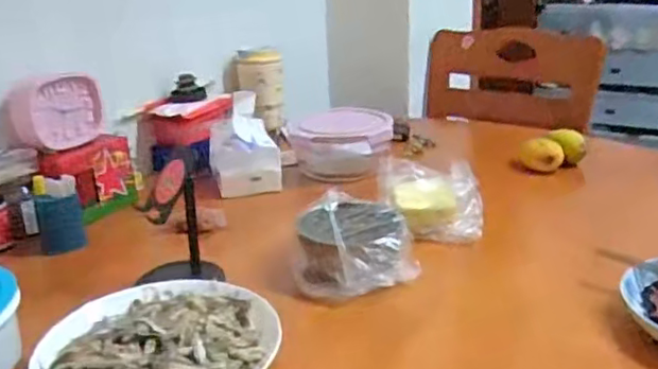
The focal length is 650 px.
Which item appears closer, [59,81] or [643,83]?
[59,81]

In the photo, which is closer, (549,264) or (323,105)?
(549,264)

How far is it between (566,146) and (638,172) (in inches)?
4.34

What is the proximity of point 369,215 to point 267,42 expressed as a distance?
2.569 feet

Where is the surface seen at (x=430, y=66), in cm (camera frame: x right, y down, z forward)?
(26.4, -30.8, 169.3)

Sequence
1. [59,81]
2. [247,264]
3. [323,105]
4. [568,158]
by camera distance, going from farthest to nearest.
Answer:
[323,105] → [568,158] → [59,81] → [247,264]

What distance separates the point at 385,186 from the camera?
83.3 cm

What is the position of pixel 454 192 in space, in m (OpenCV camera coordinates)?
(0.156, 0.010, 0.807)

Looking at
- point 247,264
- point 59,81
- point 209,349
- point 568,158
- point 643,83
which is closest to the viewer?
point 209,349

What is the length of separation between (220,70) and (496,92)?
0.72 metres

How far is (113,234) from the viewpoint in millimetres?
788

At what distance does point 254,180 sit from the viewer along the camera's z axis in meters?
0.97

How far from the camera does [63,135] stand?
884 mm

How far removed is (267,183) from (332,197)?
225mm

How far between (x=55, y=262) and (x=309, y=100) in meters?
0.90

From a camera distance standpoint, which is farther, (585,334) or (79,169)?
(79,169)

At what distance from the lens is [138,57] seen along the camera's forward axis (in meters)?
1.27

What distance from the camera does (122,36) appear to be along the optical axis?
1.24m

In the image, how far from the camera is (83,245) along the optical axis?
2.523 ft

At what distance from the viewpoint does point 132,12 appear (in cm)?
123.9

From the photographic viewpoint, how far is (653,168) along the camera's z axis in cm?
96.0

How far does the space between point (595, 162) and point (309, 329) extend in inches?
25.85

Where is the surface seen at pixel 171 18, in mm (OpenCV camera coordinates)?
(-312, -329, 1288)
